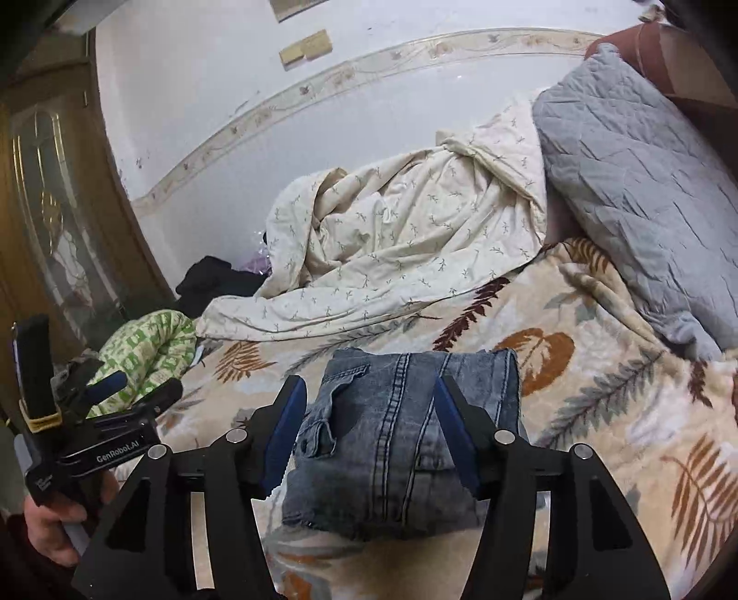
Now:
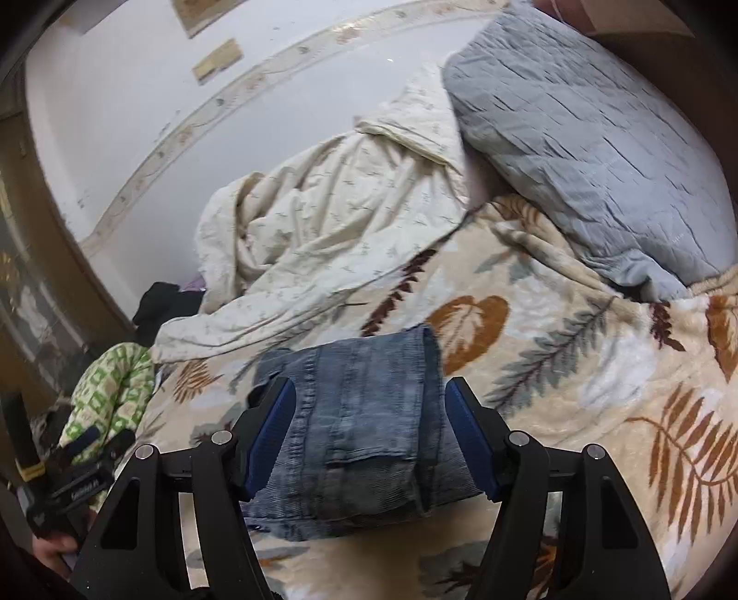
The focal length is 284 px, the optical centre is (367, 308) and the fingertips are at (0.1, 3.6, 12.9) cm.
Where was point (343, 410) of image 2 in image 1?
[428, 418]
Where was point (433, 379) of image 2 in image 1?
[512, 401]
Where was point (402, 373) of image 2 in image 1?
[487, 391]
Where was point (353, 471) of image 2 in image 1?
[440, 478]
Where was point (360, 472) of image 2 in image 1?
[447, 480]
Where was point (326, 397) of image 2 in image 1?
[412, 404]
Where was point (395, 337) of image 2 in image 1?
[483, 357]
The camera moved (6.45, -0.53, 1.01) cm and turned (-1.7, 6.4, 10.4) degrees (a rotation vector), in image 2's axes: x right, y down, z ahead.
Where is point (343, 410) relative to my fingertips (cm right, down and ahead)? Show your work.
Match in image 1: (428, 418)
Lens distortion: too large to triangulate
Estimated depth: about 23.1 cm
Right of the camera: about -2.0 cm
Down from the camera: about 8.7 cm
From the fingertips = (right, down, depth) - fingertips = (-2.0, 8.7, 23.1) - (0.1, 3.6, 12.9) = (-2.1, 5.1, 10.2) cm
Between the fingers? no
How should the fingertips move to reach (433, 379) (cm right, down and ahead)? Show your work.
Match in image 1: (512, 401)
Lens distortion: too large to triangulate
Estimated depth: about 24.0 cm
Right of the camera: about 5.9 cm
Down from the camera: about 6.3 cm
From the fingertips = (right, down, depth) - fingertips = (5.9, 6.3, 24.0) - (0.1, 3.6, 12.9) = (5.8, 2.7, 11.1) cm
Between the fingers? no
